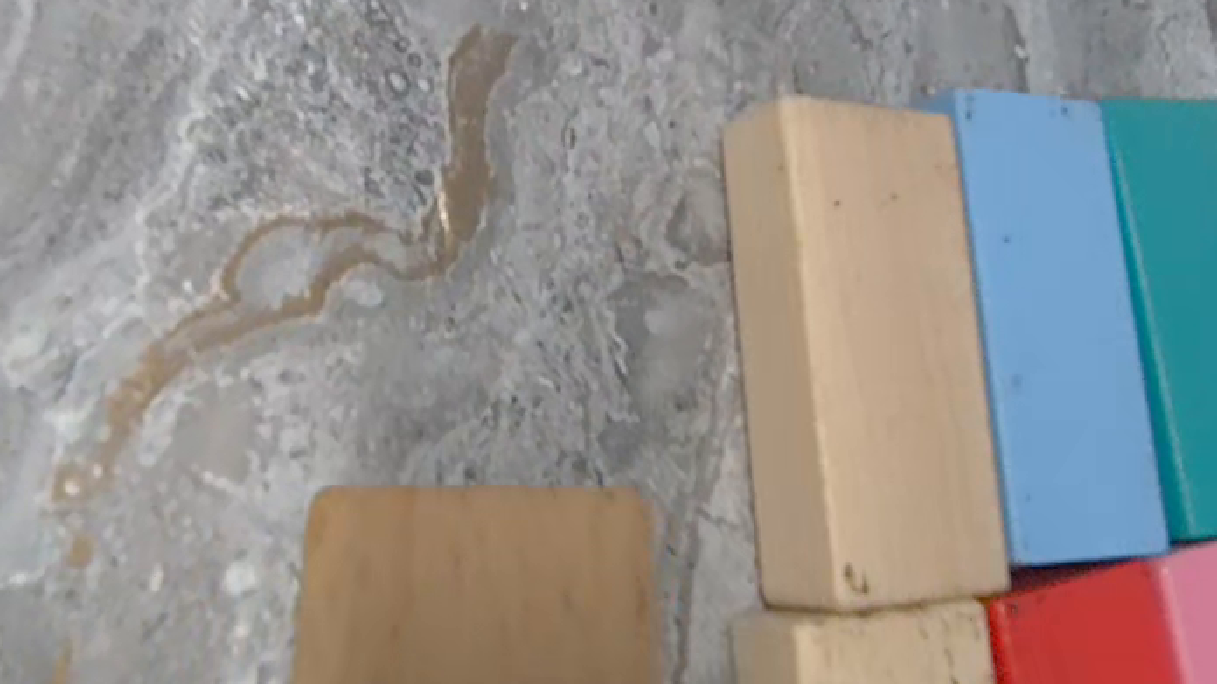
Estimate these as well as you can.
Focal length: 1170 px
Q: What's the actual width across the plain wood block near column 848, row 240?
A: roughly 0.032 meters
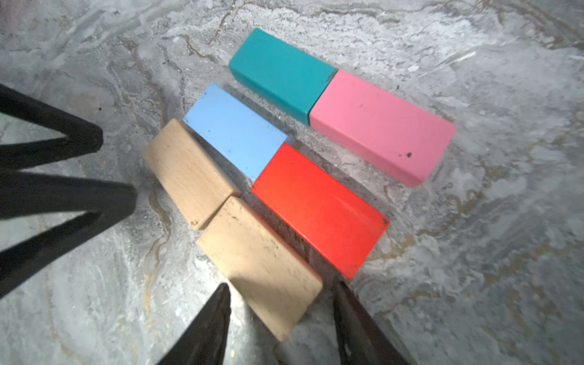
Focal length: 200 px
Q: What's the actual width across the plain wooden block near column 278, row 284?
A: roughly 0.029 meters
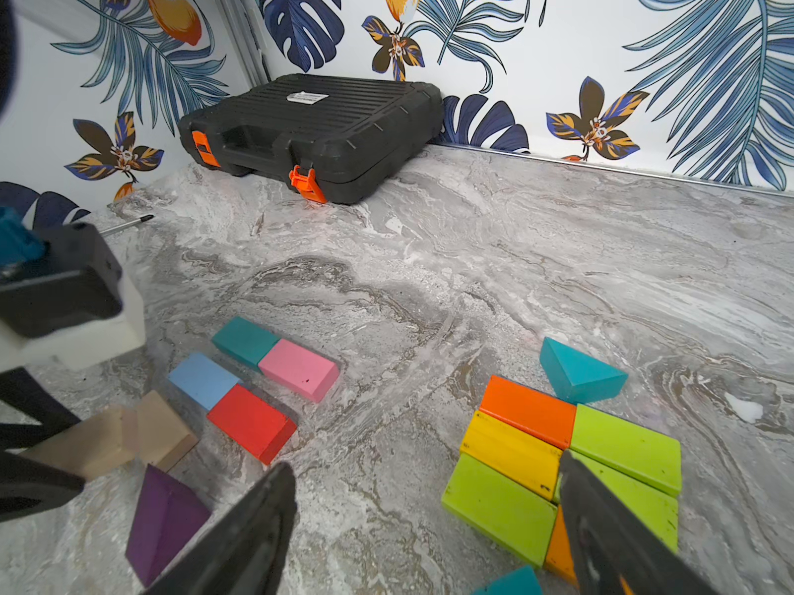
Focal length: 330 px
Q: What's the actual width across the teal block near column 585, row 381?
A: roughly 0.034 meters
